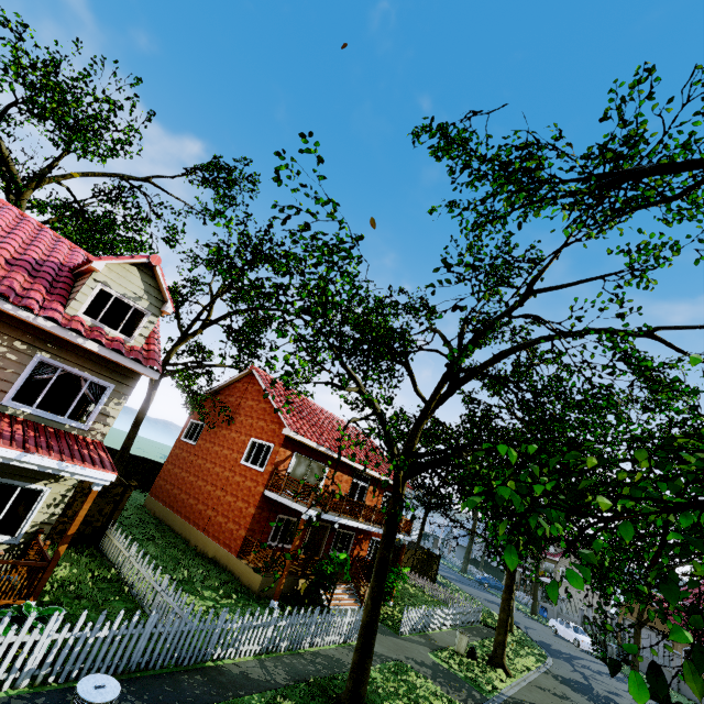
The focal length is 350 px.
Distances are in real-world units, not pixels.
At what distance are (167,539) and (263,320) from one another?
15975 mm

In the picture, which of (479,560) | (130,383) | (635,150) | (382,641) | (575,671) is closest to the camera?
(635,150)

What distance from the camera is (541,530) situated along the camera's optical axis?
375 centimetres

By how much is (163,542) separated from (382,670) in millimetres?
11094

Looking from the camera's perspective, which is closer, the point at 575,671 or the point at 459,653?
the point at 459,653

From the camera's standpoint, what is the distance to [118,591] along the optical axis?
1074 centimetres

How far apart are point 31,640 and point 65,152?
2868 centimetres

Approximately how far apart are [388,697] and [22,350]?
47.0 ft

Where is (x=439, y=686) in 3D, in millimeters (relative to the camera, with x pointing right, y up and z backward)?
(3125, -11969, -12578)

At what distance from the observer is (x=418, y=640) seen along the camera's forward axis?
16.6m

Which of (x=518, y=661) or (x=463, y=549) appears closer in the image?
(x=518, y=661)

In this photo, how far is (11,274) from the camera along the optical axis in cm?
895

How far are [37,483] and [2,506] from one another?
122 inches

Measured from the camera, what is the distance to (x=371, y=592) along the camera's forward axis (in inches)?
402

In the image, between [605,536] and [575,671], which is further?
[575,671]

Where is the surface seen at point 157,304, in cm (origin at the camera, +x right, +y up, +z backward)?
(-624, 154, -1132)

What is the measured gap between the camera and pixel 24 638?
641 centimetres

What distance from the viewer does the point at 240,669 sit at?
30.6 feet

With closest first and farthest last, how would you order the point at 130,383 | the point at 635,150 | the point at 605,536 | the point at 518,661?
the point at 605,536 < the point at 635,150 < the point at 130,383 < the point at 518,661

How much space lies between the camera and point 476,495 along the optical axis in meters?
2.17

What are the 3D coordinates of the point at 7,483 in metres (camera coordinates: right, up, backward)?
(-8.57, -3.27, -8.75)

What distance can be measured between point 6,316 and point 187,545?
556 inches

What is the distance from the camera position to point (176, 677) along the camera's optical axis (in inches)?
321
